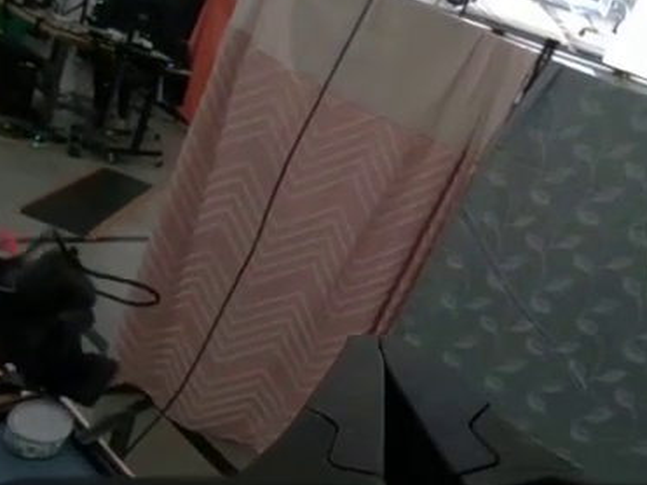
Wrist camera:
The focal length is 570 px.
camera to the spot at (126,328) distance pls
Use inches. 83.0
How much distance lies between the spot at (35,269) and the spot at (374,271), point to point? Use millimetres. 1386
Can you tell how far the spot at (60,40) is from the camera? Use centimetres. 446.1
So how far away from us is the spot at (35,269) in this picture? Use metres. 0.619
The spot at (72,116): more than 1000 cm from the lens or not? No
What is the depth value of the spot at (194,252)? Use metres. 1.962
